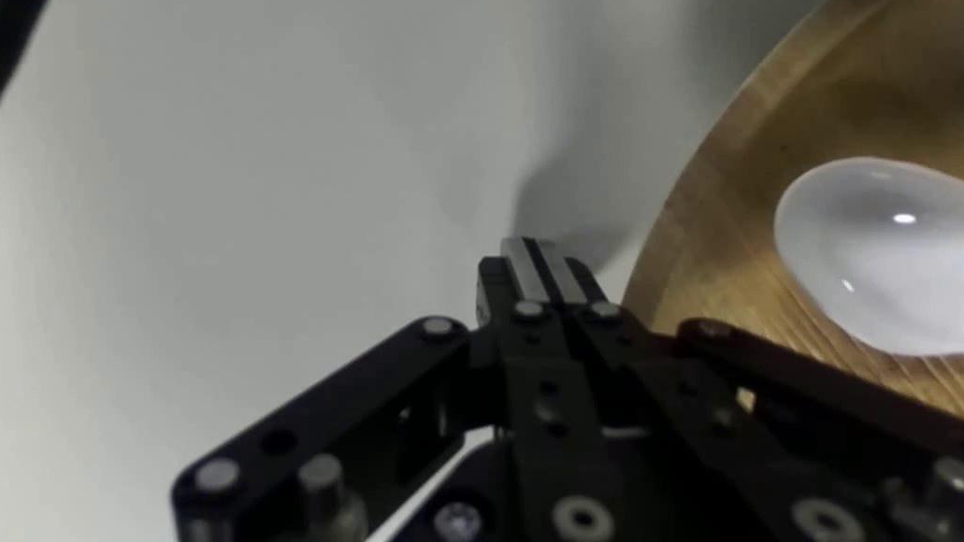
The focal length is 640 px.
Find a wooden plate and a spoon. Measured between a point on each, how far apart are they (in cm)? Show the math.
Wooden plate: pixel (881, 82), depth ~ 14.3 cm
Spoon: pixel (893, 235), depth ~ 14.4 cm
Gap in the image plane ~ 3.4 cm
Depth gap = 14.4 - 14.3 = 0.1 cm
Total distance = sqrt(gap in the image plane**2 + depth gap**2) = sqrt(3.4**2 + 0.1**2) = 3.4 cm
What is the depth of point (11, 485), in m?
0.233
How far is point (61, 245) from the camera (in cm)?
21.6
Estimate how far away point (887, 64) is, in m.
0.142
